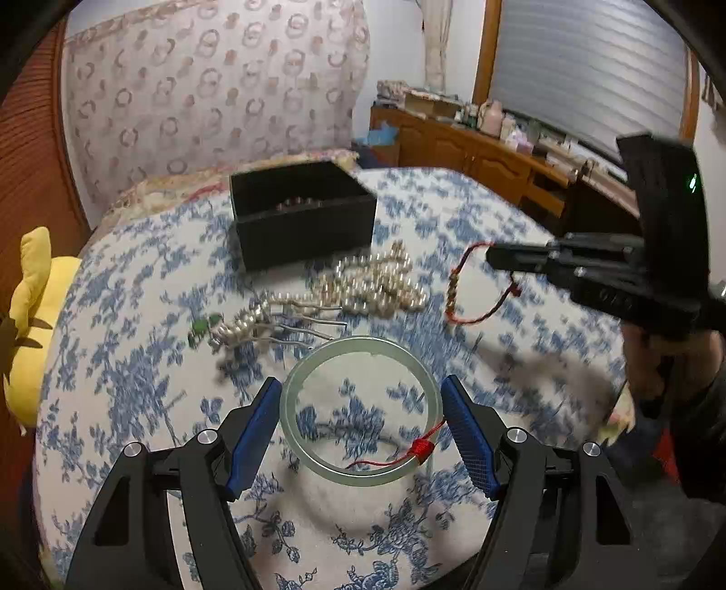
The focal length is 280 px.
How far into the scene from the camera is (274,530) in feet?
0.35

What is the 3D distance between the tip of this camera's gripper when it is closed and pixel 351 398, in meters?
0.05

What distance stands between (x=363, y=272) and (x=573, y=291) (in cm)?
17.9

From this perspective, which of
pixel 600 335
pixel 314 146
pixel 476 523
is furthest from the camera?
pixel 314 146

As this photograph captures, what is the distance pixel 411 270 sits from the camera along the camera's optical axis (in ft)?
0.86

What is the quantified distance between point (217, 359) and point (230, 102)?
2.11 metres

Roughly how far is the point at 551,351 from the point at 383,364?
0.517 ft

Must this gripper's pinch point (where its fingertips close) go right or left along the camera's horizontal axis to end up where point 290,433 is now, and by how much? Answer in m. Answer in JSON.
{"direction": "left", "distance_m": 0.031}

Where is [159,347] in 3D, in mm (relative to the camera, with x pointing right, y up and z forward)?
(-160, -30, 177)

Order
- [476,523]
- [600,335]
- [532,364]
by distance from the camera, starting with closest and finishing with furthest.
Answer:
[476,523]
[532,364]
[600,335]

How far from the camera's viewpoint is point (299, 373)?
5.15 inches

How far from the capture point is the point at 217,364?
17.5 centimetres

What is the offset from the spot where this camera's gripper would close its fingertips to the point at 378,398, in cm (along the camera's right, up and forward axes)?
(1.0, -2.2, 4.2)

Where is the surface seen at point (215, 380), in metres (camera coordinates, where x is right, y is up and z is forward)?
(-0.100, -0.049, 0.167)

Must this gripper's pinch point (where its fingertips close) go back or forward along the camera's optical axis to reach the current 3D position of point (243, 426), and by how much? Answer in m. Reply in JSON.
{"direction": "back", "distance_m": 0.052}

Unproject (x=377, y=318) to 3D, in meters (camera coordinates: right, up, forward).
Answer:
(0.012, -0.008, 0.218)

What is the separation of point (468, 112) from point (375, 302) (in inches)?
79.23

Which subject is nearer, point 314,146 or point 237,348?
point 237,348

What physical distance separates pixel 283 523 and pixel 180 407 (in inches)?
3.95

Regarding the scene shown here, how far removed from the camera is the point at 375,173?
0.44 meters

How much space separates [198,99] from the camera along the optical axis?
126.0 centimetres

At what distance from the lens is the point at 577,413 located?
0.542 ft

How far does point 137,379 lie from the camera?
6.08 inches

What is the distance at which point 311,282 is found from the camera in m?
0.24

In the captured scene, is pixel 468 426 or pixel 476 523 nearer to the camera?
pixel 468 426

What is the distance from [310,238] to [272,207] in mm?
117
